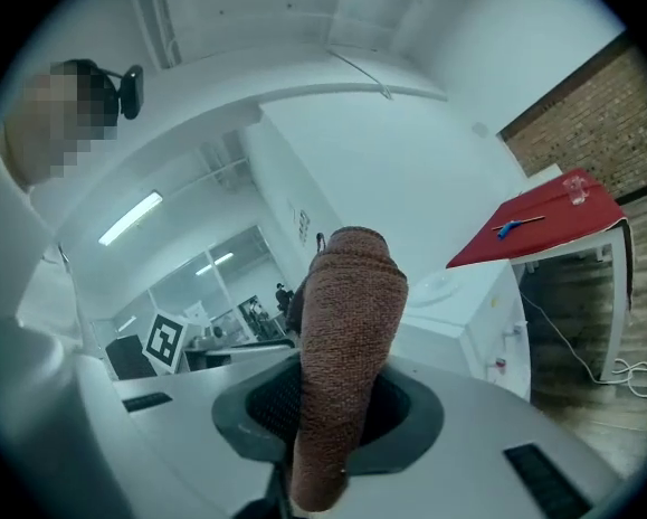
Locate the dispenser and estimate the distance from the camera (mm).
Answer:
(477, 308), 246 mm

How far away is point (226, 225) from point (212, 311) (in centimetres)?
136.2

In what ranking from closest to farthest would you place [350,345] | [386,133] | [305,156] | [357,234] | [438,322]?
[350,345]
[357,234]
[438,322]
[305,156]
[386,133]

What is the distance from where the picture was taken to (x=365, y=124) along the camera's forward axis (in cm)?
90.4

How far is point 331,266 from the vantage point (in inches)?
3.19

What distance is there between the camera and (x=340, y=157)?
794 millimetres

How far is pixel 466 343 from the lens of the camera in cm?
22.9

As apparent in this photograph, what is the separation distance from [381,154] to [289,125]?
21.04 inches

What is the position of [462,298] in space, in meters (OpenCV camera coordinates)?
(0.306, 0.083, 0.304)

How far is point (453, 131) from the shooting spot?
3.771ft

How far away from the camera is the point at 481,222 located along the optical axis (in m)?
0.915

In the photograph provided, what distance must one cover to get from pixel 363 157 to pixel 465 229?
76.2 cm

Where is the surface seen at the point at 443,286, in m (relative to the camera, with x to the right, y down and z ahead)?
(0.316, 0.071, 0.386)

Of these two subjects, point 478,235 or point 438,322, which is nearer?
point 438,322

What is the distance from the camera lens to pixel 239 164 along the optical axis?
248.7 centimetres

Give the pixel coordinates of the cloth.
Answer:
(343, 358)

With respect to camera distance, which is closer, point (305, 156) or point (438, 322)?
point (438, 322)

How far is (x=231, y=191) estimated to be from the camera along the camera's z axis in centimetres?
259.4

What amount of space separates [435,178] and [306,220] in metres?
0.900
